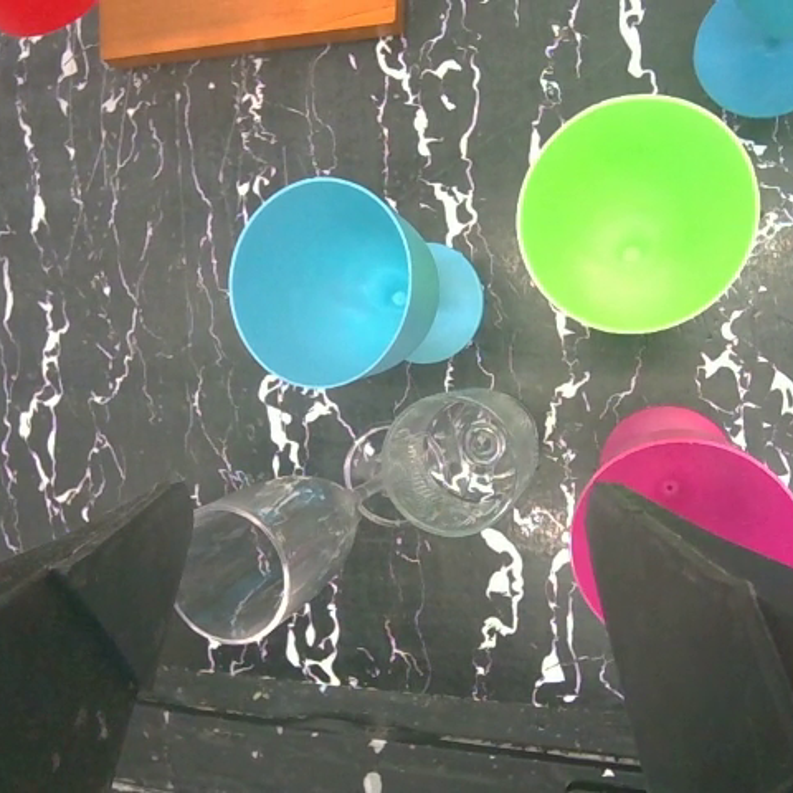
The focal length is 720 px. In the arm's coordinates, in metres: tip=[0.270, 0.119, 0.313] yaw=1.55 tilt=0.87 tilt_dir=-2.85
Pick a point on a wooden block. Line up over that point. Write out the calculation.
Wooden block: at (154, 32)
Where the gripper would land: (545, 407)
Error right in the picture ≈ -0.253 m
Error up in the picture ≈ 0.247 m
Picture right, in the arm's axes = (cos(yaw), sin(yaw)) = (cos(1.55), sin(1.55)) = (0.021, 1.000)
Picture up, in the arm's axes = (-sin(yaw), cos(yaw)) = (-1.000, 0.021)
Move = error right × picture right + error up × picture up = -0.253 × (0.021, 1.000) + 0.247 × (-1.000, 0.021) = (-0.252, -0.248) m
Goal = tip + move = (0.270, 0.119) + (-0.252, -0.248) = (0.018, -0.129) m
Length of the move = √((-0.252)² + (-0.248)²) = 0.354 m
Lined up before the move (within 0.02 m)? 0.354 ≥ 0.02, so no
